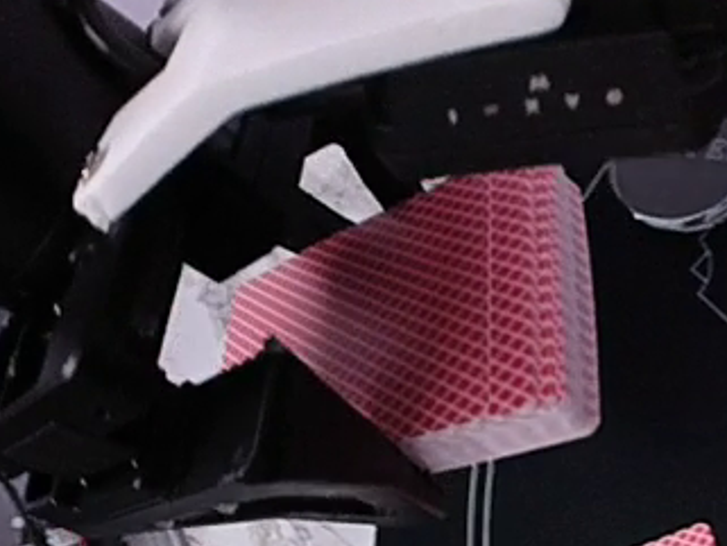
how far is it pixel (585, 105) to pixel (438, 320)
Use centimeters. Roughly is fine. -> The distance is about 7 cm.
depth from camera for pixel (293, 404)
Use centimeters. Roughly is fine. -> Pixel (293, 404) sits about 12 cm away.
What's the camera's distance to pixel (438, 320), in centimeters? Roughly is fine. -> The camera is 16 cm from pixel (438, 320).
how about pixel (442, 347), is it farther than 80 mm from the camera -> yes
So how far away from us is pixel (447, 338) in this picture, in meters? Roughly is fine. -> About 0.15 m from the camera.
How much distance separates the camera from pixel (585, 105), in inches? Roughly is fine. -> Estimated at 4 in.
